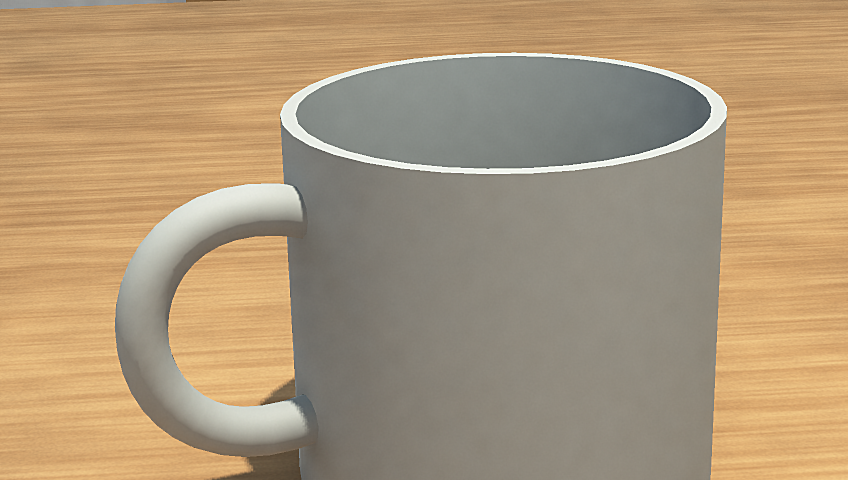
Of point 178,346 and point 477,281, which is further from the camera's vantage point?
point 178,346

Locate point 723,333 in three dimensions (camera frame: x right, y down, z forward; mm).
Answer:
(75, 23, 403)

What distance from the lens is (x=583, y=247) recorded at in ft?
0.927

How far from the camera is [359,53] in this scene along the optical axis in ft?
2.263

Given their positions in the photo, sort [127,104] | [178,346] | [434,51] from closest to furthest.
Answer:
[178,346]
[127,104]
[434,51]

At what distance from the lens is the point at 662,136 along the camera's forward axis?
1.117 feet

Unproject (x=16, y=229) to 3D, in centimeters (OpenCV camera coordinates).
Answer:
(-12.4, -0.3, 48.8)

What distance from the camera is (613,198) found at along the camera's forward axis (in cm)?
28.1

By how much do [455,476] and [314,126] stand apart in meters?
0.081

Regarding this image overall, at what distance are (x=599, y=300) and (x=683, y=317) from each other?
2.2 cm

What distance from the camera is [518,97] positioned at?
0.358 meters

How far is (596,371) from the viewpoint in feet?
0.957

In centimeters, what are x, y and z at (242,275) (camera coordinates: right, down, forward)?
(-5.1, 1.0, 44.8)

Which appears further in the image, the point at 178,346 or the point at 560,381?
the point at 178,346

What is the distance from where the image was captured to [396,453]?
0.988 ft

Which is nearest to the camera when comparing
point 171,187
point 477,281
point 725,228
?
point 477,281

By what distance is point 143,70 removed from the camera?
0.670 m

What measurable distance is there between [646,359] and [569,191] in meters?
0.039

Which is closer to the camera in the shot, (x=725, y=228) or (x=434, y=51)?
(x=725, y=228)

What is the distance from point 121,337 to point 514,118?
0.356ft

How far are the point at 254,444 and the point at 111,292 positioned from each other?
0.456 ft

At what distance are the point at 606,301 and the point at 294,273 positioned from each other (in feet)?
0.211

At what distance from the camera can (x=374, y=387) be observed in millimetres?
299
